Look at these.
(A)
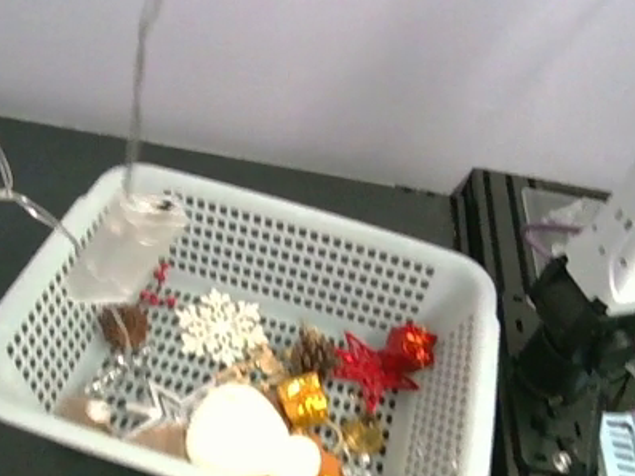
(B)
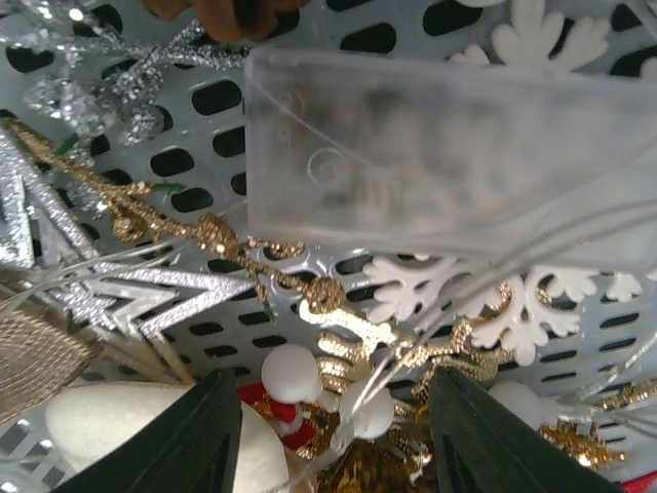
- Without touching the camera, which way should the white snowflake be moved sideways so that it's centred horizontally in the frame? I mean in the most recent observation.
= left
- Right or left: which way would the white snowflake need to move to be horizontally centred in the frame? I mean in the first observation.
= right
